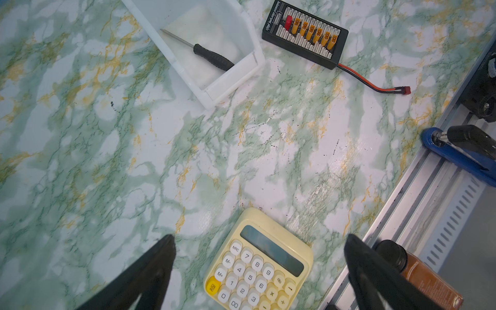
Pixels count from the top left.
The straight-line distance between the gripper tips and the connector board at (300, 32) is 33 centimetres.
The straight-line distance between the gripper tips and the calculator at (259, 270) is 19 centimetres.
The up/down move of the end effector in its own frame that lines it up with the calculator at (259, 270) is 17 centimetres down.
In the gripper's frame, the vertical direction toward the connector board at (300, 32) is up.
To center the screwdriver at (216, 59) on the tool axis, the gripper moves 7 centimetres left and 8 centimetres up.
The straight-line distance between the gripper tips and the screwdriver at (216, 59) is 27 centimetres.
